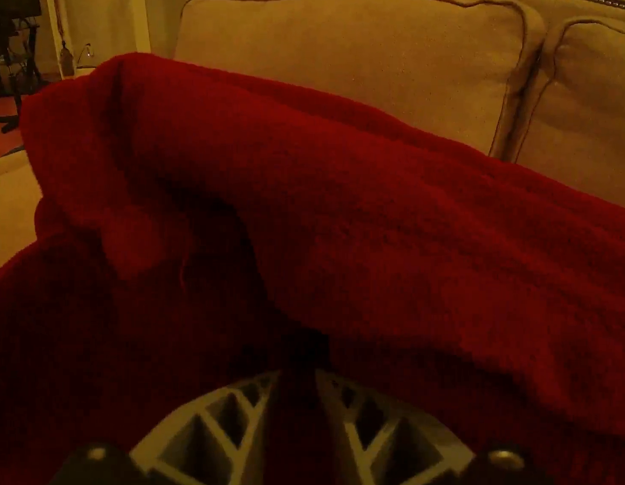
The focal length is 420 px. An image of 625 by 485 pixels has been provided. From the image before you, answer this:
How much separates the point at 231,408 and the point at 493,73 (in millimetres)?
569

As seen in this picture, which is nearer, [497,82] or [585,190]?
[585,190]

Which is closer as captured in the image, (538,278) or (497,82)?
(538,278)

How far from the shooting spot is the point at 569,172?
48.8 cm

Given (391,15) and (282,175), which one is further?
(391,15)

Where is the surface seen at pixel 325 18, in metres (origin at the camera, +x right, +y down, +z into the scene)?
(0.020, -0.335, 0.612)

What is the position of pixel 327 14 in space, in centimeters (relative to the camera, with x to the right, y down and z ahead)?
(2.3, -34.4, 61.3)

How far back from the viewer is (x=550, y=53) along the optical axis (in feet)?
1.691

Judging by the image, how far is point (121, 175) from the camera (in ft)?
0.459

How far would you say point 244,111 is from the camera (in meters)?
0.127

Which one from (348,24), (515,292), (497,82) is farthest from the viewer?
(348,24)

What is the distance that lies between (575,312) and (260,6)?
0.732 m

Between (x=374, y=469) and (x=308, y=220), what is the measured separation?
0.203 ft

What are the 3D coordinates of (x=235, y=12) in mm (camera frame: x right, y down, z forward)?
(-131, -401, 702)

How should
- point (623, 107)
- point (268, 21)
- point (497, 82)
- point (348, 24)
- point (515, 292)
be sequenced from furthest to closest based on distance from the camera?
point (268, 21), point (348, 24), point (497, 82), point (623, 107), point (515, 292)

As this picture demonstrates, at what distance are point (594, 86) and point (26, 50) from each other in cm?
441.1

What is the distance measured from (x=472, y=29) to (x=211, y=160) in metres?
0.540

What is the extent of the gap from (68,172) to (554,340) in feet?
0.514

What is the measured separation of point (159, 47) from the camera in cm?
317.7

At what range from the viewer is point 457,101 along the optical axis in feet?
1.775

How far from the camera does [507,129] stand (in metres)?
0.555

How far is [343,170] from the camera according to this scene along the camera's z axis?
0.371 feet

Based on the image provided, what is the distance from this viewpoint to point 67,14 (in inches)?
122.45
